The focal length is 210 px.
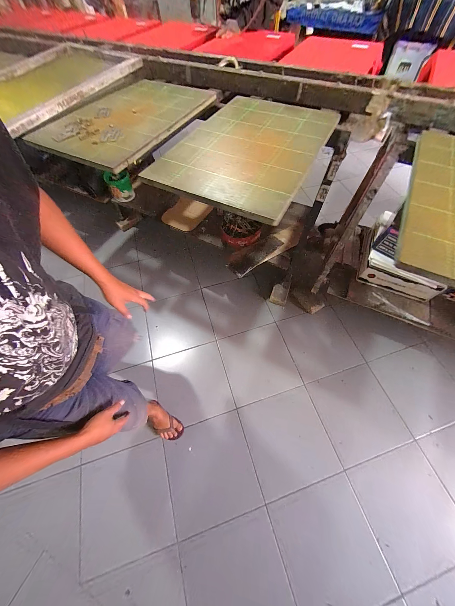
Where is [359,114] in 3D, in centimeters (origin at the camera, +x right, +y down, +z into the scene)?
(47.7, -68.5, 74.8)

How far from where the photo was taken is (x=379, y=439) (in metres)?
1.03

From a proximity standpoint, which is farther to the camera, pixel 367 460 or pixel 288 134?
pixel 367 460

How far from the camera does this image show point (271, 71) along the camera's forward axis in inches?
31.07

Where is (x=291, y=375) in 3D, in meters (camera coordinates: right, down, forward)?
(0.361, 0.412, 1.172)

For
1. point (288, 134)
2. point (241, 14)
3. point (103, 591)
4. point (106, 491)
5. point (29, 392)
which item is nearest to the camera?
point (29, 392)

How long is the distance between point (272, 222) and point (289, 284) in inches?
38.01

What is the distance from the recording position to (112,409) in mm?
534

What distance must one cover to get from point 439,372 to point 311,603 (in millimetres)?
1204

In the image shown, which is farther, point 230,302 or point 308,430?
point 230,302

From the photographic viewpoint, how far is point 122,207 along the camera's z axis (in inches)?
61.74

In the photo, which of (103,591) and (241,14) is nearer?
(103,591)

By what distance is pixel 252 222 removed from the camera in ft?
4.24

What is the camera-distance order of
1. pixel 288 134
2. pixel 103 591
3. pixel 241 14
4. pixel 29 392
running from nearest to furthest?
pixel 29 392, pixel 288 134, pixel 103 591, pixel 241 14

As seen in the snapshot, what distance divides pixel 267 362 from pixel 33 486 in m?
1.30

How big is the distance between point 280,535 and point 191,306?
120.3 cm

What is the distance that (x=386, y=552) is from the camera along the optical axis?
0.84m

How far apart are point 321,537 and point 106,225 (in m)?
2.26

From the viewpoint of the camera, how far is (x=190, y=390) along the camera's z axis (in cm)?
115.5

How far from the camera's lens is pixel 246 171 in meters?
0.56

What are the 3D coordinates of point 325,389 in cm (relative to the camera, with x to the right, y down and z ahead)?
(54.5, 48.2, 114.4)

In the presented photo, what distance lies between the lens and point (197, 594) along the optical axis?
92.0 centimetres

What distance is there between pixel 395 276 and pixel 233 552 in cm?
163.2
